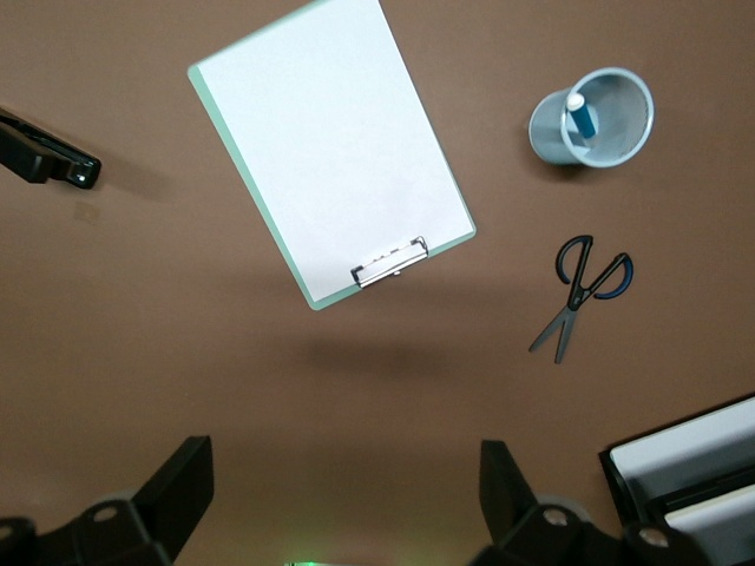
Looking at this frame, how far are the fingertips from the blue marker? (Unit: inches)
About 15.0 in
Looking at this frame, how far are the fingertips from the clipboard at column 313, row 105? (Unit: inches)
About 17.4 in
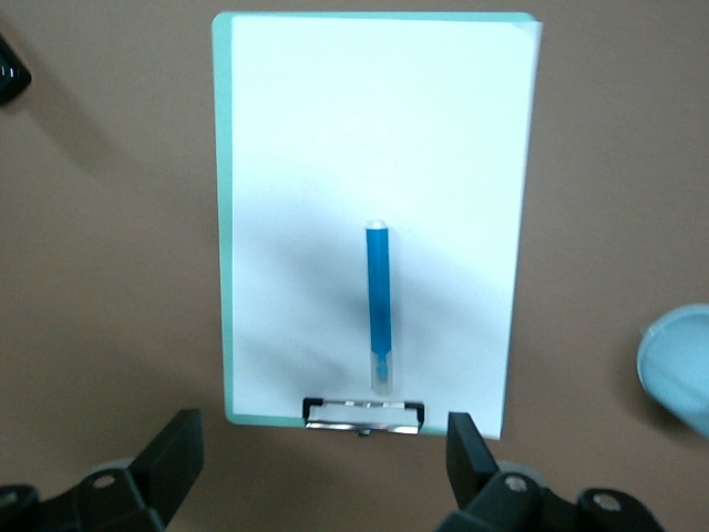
Looking at this frame, how far are the fingertips from the blue marker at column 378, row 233? (Unit: inches)
About 6.6 in
Looking at this frame, how far are the fingertips from the clipboard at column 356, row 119? (Unit: inches)
About 8.5 in
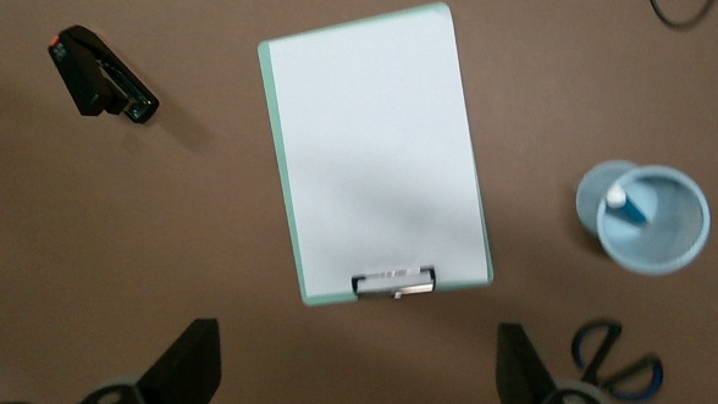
Looking at this frame, how far are the fingertips from the clipboard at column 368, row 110? (Unit: inches)
About 15.0 in
